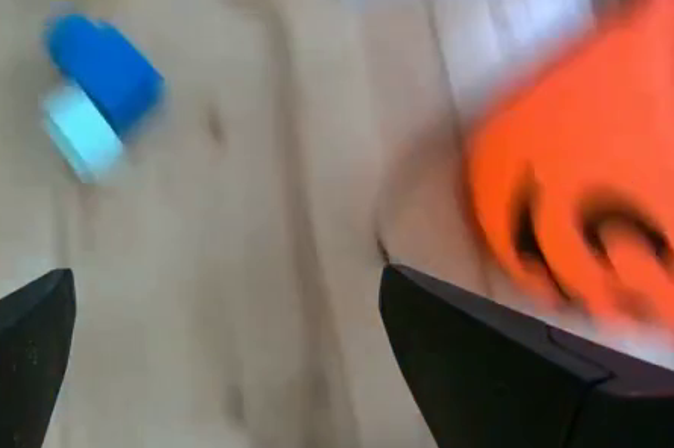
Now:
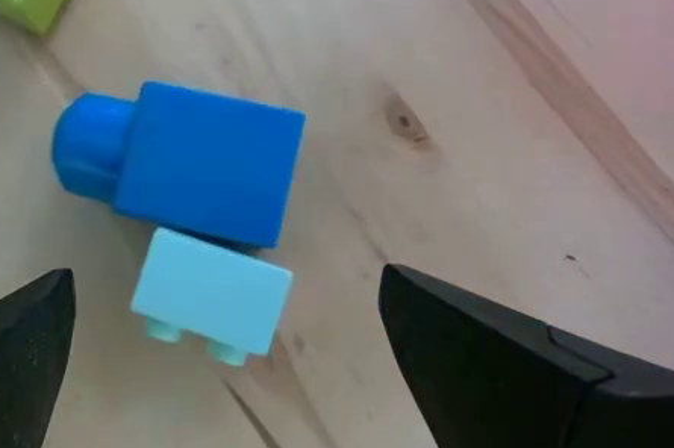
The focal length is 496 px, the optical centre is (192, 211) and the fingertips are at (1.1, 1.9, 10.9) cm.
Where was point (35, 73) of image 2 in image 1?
[66, 2]
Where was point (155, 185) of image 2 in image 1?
[83, 63]
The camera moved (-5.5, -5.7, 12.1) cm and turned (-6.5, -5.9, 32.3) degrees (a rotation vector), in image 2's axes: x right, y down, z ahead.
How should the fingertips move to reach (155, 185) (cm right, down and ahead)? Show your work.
Same point in image 1: (83, 63)
Lens distortion: small
Without the rotation = (83, 63) rotated by (6.5, 5.9, -32.3) degrees = (53, 76)
Shift in y = 76 - 185 = -109 px
Pixels from centre = 76 - 211 = -135 px
Depth = (focal length * move down - pixels from centre * move ahead) / shift = (496 * (-5.7) - (-135) * 12.1) / (-109) = (-2827.2 - (-1633.5)) / (-109) = -1193.7 / (-109) = 11.0 cm
Right of the camera = (x - centre x) * depth / focal length = (155 - 192) * 11.0 / 496 = -0.8 cm
Down from the camera = (y - centre y) * depth / focal length = (185 - 211) * 11.0 / 496 = -0.6 cm
Offset = (right, down, depth) - fingertips = (-0.8, -0.6, 11.0) - (1.1, 1.9, 10.9) = (-1.9, -2.5, 0.1) cm
Is that point where the fingertips would close? no
